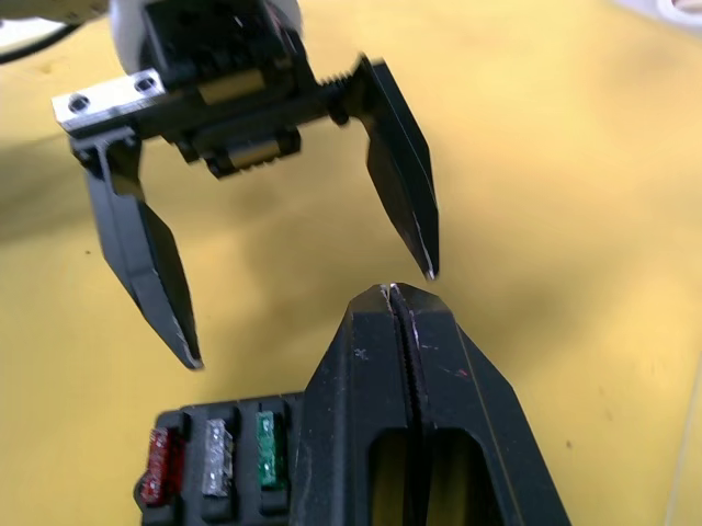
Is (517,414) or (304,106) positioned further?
(304,106)

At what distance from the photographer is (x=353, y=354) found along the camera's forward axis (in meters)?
0.07

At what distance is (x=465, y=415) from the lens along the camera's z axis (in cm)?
6.0

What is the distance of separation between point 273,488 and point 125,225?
3.29 inches

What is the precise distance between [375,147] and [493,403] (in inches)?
4.27

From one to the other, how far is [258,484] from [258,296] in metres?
0.09

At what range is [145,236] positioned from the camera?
0.12 metres

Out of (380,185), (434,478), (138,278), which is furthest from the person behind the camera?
(380,185)

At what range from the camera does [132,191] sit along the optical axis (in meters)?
0.13

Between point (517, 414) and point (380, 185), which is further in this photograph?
point (380, 185)

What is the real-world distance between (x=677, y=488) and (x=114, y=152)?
8.35 inches

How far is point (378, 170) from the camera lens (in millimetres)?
156

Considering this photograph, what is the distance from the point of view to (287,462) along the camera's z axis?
122mm

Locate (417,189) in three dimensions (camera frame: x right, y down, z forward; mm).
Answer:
(21, -21, 136)

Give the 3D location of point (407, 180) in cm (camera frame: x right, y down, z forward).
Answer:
(1.8, -2.4, 13.6)

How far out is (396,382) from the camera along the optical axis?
6.3 centimetres

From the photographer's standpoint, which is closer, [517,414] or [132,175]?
[517,414]

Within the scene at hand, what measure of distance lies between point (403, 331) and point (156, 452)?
0.10 meters

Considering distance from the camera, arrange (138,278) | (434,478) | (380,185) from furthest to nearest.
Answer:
(380,185)
(138,278)
(434,478)

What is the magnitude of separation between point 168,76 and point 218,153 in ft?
0.12

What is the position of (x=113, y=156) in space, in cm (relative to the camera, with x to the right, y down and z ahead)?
(-7.1, -3.0, 12.9)

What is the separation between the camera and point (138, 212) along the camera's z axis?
0.12 meters

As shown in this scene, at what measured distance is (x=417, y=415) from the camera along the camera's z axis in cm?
6.1
